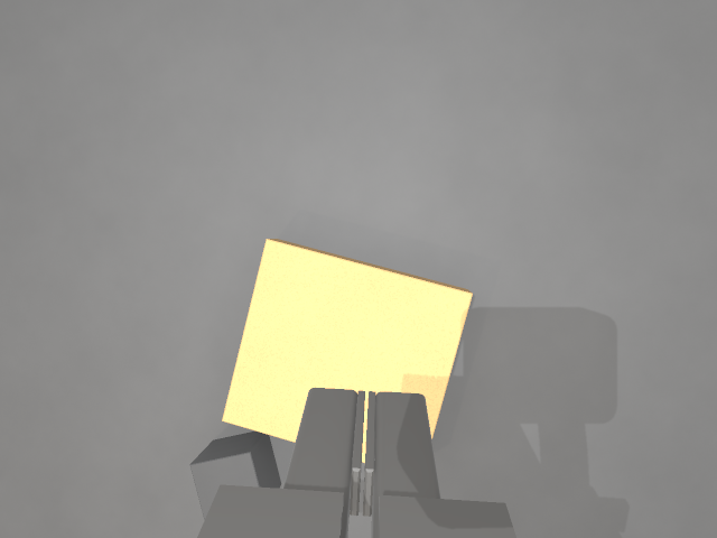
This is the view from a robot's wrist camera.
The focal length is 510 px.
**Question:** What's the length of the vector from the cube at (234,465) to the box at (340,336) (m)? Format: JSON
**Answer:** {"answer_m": 0.110}

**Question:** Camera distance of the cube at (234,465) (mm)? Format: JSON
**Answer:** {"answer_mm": 339}

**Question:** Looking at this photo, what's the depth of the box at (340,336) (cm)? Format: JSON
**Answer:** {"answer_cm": 34.1}

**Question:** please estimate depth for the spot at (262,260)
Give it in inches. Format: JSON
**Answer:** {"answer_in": 13.5}

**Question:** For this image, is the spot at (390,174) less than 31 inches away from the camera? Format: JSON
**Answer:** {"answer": true}

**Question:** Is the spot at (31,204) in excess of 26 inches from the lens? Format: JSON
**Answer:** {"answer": false}

